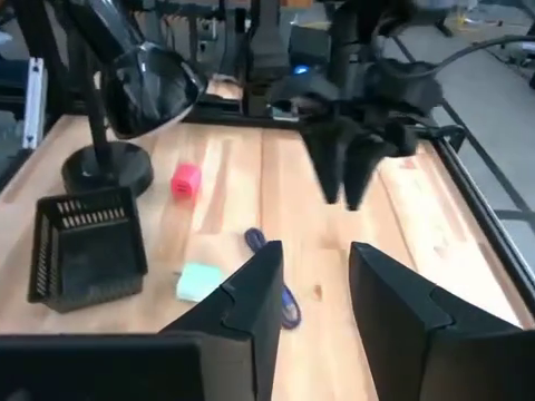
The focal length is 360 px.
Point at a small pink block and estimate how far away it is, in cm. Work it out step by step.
Pixel: (186, 182)
Opposite edges: (186, 164), (186, 196)
Span in pixels = 196 - 164 = 32 px
Physical span: about 4.9 cm
Distance = focal length * physical span / span in pixels = 360 * 4.9 / 32 = 55.1 cm
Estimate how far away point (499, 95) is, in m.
2.992
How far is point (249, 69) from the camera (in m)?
0.623
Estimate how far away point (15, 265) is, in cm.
42.7
